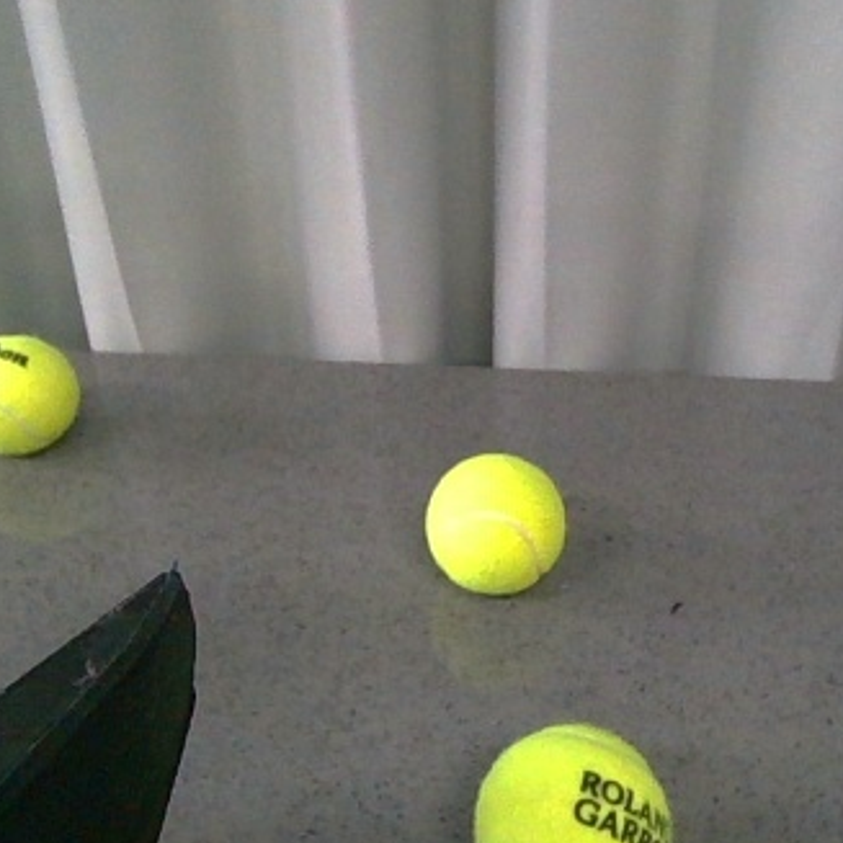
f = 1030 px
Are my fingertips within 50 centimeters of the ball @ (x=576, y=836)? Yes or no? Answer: yes
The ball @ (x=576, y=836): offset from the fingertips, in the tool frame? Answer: right by 0.9 centimeters / down by 22.1 centimeters / forward by 13.4 centimeters
